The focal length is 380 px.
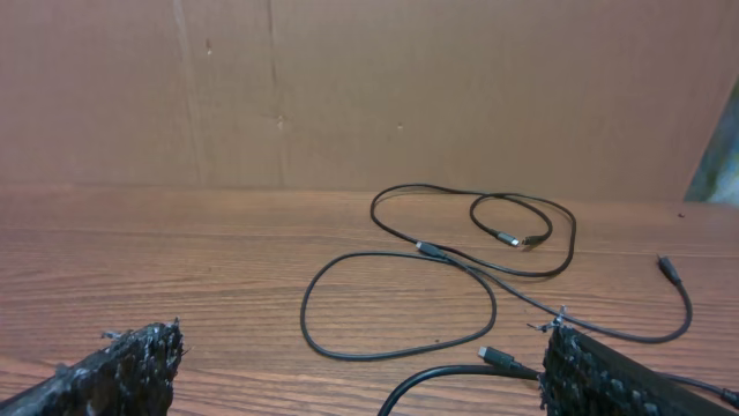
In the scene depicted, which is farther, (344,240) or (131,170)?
(131,170)

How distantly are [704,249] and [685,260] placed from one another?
53 millimetres

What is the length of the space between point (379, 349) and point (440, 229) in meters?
0.232

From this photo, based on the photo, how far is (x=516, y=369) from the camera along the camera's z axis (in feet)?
1.001

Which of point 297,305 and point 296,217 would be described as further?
point 296,217

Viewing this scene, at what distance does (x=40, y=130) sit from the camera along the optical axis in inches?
25.01

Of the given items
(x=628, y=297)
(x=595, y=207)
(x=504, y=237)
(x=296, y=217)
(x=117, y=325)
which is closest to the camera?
(x=117, y=325)

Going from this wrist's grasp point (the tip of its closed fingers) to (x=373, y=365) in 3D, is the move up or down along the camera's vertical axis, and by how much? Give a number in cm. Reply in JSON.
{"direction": "down", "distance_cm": 9.8}

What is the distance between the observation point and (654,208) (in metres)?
0.582

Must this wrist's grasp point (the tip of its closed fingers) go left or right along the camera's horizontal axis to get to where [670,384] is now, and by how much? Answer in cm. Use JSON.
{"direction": "right", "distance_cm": 5.3}

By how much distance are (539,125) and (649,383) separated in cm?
57.9

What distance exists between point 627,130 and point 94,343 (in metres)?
0.729

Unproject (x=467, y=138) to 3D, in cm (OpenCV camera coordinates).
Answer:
(16.0, -10.8, 59.4)

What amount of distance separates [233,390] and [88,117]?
571mm

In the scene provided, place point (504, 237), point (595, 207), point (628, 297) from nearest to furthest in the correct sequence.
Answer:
point (628, 297) → point (504, 237) → point (595, 207)

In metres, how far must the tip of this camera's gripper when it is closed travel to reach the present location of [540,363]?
0.281

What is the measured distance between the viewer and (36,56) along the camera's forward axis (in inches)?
23.02

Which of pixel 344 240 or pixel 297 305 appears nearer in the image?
pixel 297 305

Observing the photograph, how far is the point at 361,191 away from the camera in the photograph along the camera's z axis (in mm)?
640

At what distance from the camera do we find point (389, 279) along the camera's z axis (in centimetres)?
41.8

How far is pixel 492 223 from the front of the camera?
0.533 metres

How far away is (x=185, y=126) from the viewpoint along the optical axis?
2.024 ft

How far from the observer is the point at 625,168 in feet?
1.953

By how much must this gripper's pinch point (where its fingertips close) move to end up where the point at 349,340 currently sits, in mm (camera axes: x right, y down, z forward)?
(-15, 86, 242)

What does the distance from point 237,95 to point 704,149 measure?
0.733m

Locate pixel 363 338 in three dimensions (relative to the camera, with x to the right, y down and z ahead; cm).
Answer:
(-0.3, 12.0, 34.0)

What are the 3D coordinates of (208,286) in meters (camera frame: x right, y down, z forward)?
(-0.172, 0.087, 0.407)
